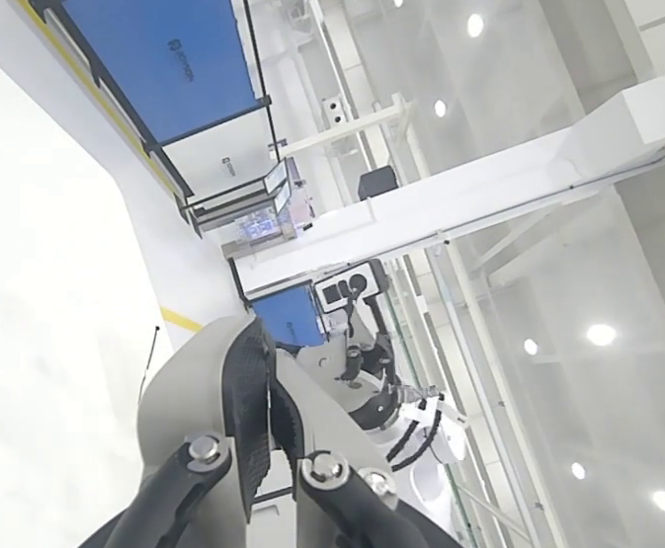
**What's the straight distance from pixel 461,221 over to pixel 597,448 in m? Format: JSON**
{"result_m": 2.39}

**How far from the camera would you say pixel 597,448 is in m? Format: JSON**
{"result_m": 3.92}

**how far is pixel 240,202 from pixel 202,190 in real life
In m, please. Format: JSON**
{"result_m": 0.37}

